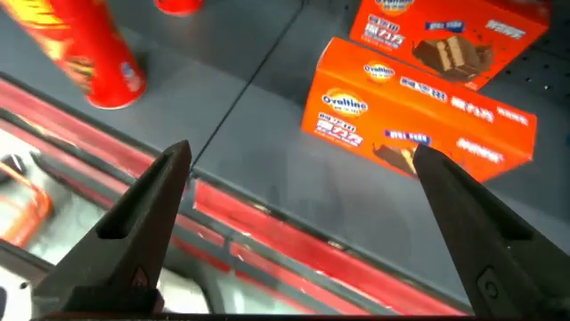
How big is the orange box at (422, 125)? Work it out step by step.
Actual span ≈ 17.7 cm
Edge pixels: (312, 82), (519, 164)
Span in pixels = sqrt((519 - 312)^2 + (164 - 82)^2) = 223 px
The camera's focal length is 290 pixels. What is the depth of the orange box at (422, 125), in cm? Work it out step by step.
Depth = focal length * actual span / span in pixels = 290 * 17.7 / 223 = 23.0 cm
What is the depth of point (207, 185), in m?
0.300
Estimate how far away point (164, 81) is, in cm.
34.3
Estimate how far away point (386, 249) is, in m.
0.282
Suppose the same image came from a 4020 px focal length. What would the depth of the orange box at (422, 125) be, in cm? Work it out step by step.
Depth = focal length * actual span / span in pixels = 4020 * 17.7 / 223 = 319.1 cm
